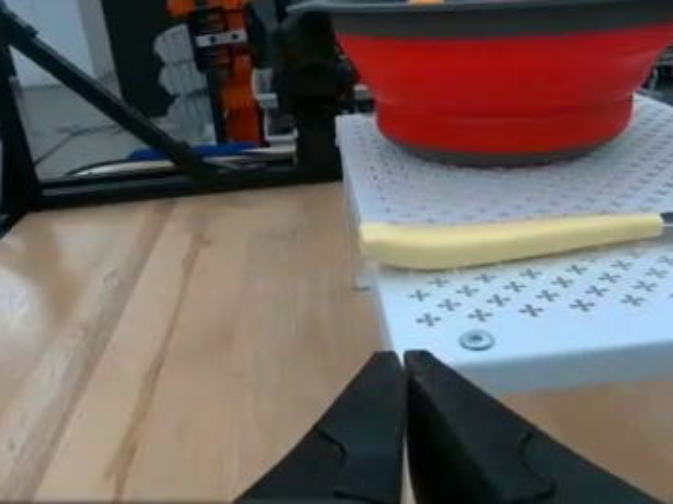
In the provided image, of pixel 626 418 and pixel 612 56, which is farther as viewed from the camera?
pixel 626 418

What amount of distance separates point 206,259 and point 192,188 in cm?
20.4

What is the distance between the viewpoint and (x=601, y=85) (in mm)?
278

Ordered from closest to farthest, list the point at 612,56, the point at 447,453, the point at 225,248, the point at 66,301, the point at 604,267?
the point at 447,453, the point at 604,267, the point at 612,56, the point at 66,301, the point at 225,248

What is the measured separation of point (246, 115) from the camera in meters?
2.961

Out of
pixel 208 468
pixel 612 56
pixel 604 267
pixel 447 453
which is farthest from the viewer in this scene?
pixel 208 468

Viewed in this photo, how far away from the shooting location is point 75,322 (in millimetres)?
483

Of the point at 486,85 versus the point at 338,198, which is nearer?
the point at 486,85

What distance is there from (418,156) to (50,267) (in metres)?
0.414

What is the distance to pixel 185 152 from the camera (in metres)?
0.747

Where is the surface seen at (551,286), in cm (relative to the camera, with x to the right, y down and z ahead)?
(6.9, 1.1, 19.8)

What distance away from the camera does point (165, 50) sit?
114.09 inches

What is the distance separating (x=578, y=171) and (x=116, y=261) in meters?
0.439

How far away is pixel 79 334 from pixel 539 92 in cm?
36.9

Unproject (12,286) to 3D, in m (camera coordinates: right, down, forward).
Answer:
(-0.295, 0.031, 0.558)

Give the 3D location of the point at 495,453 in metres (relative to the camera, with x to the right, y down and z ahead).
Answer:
(0.017, 0.022, 0.066)

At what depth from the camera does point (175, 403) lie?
1.245ft

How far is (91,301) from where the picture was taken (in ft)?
1.691

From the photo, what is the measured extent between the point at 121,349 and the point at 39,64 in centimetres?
40.3

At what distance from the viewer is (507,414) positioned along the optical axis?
7.6 cm

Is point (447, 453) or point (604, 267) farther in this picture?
point (604, 267)

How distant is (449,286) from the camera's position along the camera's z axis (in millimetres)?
204

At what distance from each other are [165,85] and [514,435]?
3.186 meters
